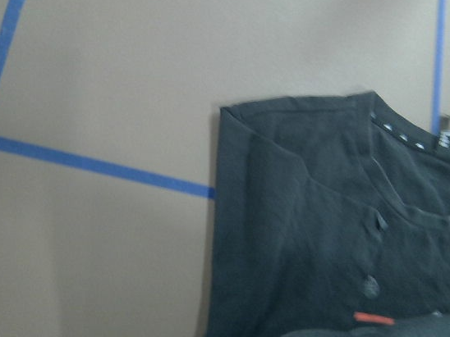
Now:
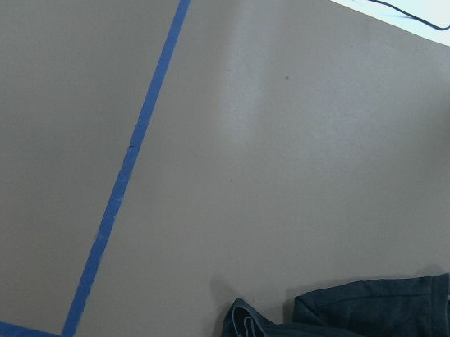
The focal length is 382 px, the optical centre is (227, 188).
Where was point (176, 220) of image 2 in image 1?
[91, 22]
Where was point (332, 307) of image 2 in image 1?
[259, 116]
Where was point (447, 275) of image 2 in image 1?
[372, 92]
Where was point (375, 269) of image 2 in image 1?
[303, 86]
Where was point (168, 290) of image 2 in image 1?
[86, 92]
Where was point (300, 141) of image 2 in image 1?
out of view
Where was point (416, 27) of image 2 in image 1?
out of view
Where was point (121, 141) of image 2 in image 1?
out of view
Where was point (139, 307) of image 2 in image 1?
[54, 106]
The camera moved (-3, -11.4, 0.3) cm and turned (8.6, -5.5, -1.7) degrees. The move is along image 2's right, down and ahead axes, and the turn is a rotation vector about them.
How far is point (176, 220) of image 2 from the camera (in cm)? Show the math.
In image 1: (91, 22)
Lens distortion: small
Without the rotation = (91, 22) rotated by (-8.6, 5.5, 1.7) degrees = (141, 87)
Disparity in y = 87 − 220 = -133 px
Pixels from centre = 87 − 188 = -101 px
Depth = (focal length × move down − pixels from centre × move ahead) / disparity = (382 × (-11.4) − (-101) × 0.3) / (-133) = (-4354.8 − (-30.3)) / (-133) = -4324.5 / (-133) = 32.5 cm
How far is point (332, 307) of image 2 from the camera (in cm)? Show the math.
In image 1: (259, 116)
Lens distortion: small
Without the rotation = (259, 116) rotated by (-8.6, 5.5, 1.7) degrees = (297, 175)
Disparity in y = 175 − 307 = -132 px
Pixels from centre = 175 − 188 = -13 px
Depth = (focal length × move down − pixels from centre × move ahead) / disparity = (382 × (-11.4) − (-13) × 0.3) / (-132) = (-4354.8 − (-3.9)) / (-132) = -4350.9 / (-132) = 33.0 cm
